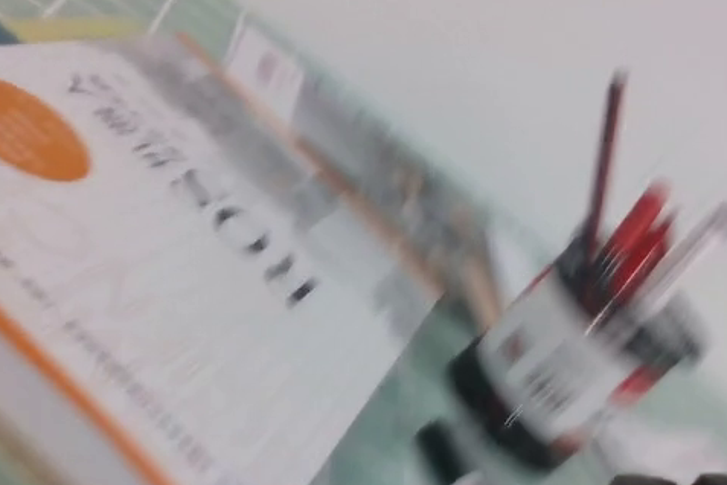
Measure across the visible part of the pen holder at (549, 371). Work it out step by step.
True span ~ 9.4 cm
Edge pixels: (494, 439), (628, 307)
Span in pixels = sqrt((628 - 494)**2 + (439 - 307)**2) = 188 px
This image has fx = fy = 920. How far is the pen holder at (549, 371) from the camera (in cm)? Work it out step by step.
Depth = focal length * true span / span in pixels = 920 * 9.4 / 188 = 46.0 cm
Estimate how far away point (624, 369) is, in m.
0.456
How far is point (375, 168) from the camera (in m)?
0.672
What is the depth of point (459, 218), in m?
0.721
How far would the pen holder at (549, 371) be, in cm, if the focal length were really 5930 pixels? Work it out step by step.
Depth = focal length * true span / span in pixels = 5930 * 9.4 / 188 = 296.5 cm
